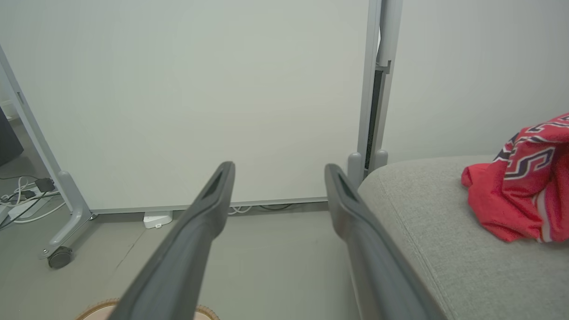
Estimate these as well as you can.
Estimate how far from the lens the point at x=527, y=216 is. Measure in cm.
23.2 centimetres.
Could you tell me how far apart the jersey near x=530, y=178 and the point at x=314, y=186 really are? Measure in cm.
55.2 centimetres.
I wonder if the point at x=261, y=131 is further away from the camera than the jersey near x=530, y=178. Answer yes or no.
Yes.
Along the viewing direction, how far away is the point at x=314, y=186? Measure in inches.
29.8 inches.
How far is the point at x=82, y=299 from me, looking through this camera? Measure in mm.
573 millimetres.
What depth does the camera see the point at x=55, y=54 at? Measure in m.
0.550 metres.
